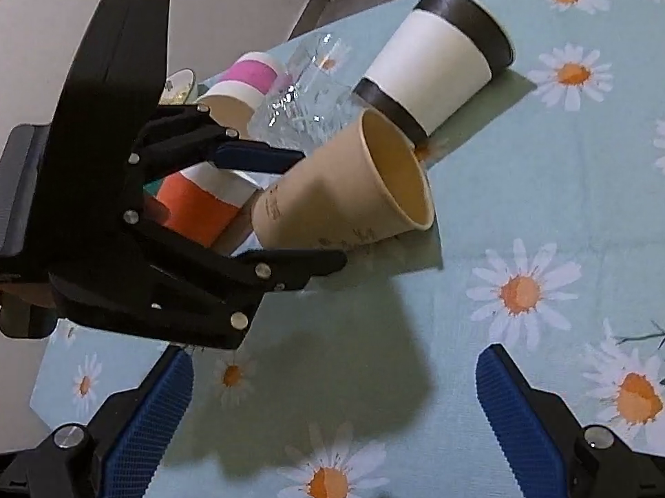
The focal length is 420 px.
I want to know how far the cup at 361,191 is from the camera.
199 mm

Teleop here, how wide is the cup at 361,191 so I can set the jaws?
57 mm

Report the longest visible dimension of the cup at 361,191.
98 mm

